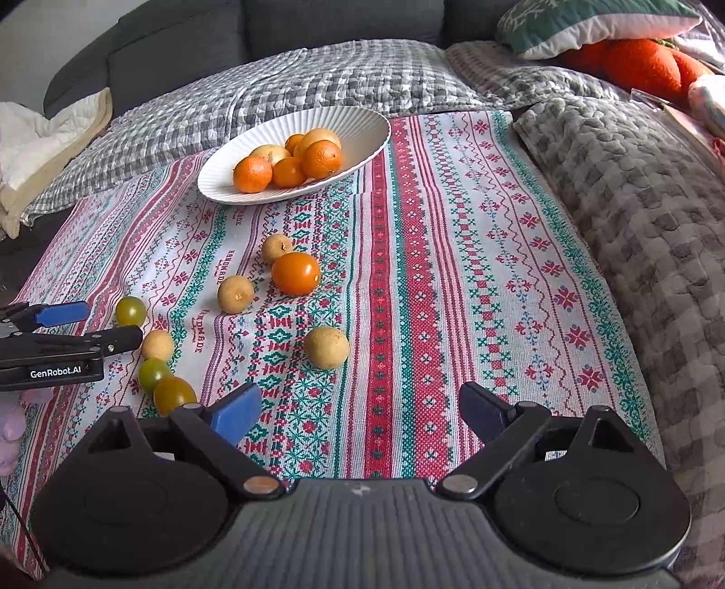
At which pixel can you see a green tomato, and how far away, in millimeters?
[130, 311], 233 millimeters

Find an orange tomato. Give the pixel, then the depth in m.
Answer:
[296,273], 0.227 m

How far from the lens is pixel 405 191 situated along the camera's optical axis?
0.278m

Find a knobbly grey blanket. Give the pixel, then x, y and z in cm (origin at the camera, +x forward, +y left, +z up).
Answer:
(635, 204), at (18.5, -21.1, 7.9)

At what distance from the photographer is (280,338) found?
8.73 inches

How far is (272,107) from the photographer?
0.418 m

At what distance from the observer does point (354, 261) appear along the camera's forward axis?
0.251 m

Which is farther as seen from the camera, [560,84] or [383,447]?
[560,84]

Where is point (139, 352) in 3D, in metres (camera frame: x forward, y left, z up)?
(0.231, 0.179, -0.037)

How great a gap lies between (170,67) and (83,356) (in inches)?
42.28

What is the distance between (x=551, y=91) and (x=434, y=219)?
274mm

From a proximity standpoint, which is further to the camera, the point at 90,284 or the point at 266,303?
the point at 90,284

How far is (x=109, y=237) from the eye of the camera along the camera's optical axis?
0.363 metres

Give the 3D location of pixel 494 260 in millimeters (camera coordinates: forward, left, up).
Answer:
(224, -95, 33)

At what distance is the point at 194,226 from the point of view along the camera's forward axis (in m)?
0.327

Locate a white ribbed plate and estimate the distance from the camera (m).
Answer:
[363, 123], 0.340 m

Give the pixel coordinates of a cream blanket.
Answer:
(41, 150)

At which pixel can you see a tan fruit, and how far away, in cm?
(326, 348), 18.8 cm

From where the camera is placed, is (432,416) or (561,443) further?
(432,416)

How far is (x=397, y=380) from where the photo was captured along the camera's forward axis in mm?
185

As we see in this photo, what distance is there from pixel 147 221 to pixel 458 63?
671 millimetres

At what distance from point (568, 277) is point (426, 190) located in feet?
0.459

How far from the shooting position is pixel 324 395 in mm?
184
